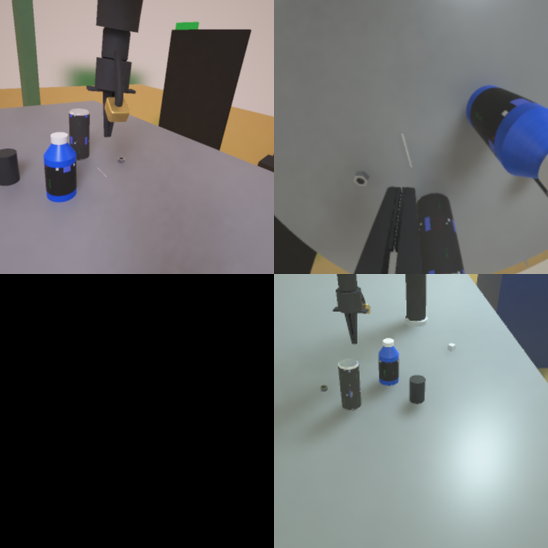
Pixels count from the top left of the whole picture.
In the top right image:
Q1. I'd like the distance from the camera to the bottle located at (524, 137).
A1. About 0.09 metres.

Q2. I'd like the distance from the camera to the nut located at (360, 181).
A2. About 0.23 metres.

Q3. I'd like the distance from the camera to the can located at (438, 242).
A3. About 0.16 metres.

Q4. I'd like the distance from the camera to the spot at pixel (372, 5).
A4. About 0.14 metres.

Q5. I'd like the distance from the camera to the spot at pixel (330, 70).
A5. About 0.17 metres.

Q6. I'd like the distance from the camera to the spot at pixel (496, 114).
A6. About 0.12 metres.

